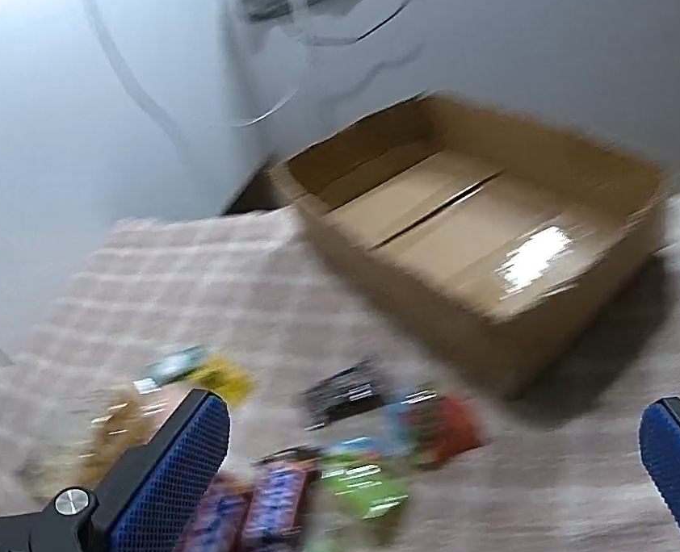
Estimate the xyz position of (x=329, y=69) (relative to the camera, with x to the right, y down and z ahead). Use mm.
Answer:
(-27, -342, 784)

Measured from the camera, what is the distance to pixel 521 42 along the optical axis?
0.642 m

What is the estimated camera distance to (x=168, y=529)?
8.2cm

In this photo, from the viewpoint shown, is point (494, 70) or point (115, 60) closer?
point (115, 60)

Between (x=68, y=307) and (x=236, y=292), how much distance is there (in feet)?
0.725

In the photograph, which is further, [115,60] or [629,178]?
[115,60]

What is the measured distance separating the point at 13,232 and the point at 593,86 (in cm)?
79.7

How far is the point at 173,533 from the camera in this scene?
0.084 meters

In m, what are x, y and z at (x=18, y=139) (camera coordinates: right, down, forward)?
(-0.361, -0.141, 0.450)

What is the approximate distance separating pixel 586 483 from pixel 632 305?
0.124 metres

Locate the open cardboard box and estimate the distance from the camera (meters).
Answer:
(484,264), 0.339 meters

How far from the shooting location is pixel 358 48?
0.740 m

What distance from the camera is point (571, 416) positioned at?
0.771ft

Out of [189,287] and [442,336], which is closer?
[442,336]

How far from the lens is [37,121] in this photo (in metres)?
0.470

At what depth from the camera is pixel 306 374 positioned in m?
0.318

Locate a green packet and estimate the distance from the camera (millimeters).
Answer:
(367, 482), 225 millimeters

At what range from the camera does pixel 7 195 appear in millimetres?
443

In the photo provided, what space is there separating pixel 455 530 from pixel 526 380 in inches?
3.51
